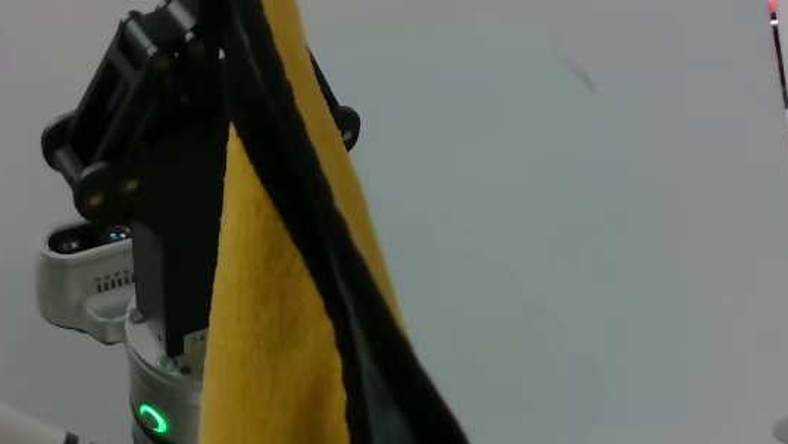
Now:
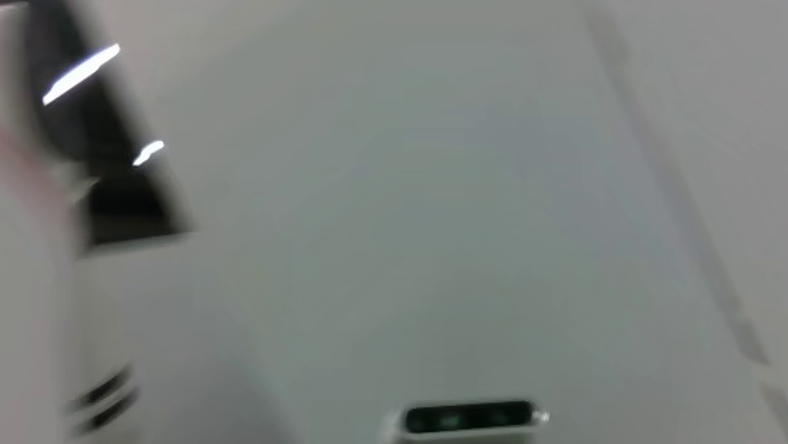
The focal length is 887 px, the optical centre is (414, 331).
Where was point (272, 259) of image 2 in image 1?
out of view
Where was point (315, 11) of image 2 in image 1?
out of view
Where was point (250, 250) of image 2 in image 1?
out of view
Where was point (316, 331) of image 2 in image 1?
out of view
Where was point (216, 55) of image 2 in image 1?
out of view
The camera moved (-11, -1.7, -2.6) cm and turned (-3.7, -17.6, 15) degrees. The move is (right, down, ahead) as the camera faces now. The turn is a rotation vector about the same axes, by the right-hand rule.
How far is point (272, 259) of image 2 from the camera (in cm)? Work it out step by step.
Same point in image 1: out of view, so can't triangulate
Depth ≈ 80.5 cm
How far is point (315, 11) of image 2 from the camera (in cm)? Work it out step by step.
Same point in image 1: out of view, so can't triangulate
Depth ≈ 75.6 cm
